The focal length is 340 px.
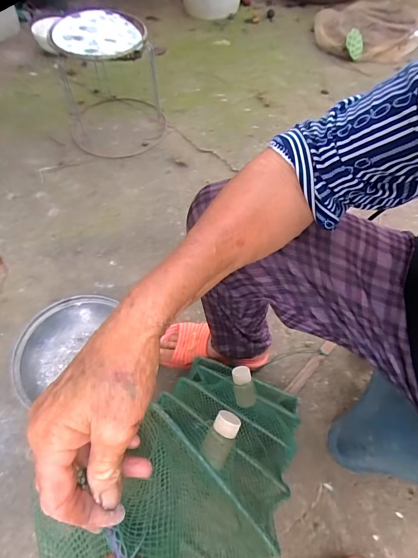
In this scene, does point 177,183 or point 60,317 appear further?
point 177,183

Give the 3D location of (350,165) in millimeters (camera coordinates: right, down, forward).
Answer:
(105, -84, 252)

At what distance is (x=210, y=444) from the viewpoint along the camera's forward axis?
1.242ft

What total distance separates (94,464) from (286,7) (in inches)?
70.82

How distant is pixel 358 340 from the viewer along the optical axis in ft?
1.13

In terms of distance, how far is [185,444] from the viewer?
35.3 centimetres

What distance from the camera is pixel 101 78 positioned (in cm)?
102.8

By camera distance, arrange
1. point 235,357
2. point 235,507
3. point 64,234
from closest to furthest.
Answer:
1. point 235,507
2. point 235,357
3. point 64,234

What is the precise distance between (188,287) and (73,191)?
75.5 cm

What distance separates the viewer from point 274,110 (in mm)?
1057

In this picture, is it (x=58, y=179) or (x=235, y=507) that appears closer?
(x=235, y=507)

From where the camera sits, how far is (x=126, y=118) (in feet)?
3.29

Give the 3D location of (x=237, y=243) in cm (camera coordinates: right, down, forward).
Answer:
(2.1, -2.7, 25.5)

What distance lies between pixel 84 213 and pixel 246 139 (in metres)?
0.51

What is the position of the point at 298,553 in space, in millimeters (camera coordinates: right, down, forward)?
(141, 433, 535)

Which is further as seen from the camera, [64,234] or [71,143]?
[71,143]

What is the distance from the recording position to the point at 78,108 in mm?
1025

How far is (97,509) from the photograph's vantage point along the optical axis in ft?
0.64

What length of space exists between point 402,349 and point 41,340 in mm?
592

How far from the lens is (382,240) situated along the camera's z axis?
35.7 centimetres

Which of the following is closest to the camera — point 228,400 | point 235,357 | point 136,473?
point 136,473

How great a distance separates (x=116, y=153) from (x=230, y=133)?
33.6 cm

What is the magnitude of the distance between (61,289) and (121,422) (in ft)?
2.02
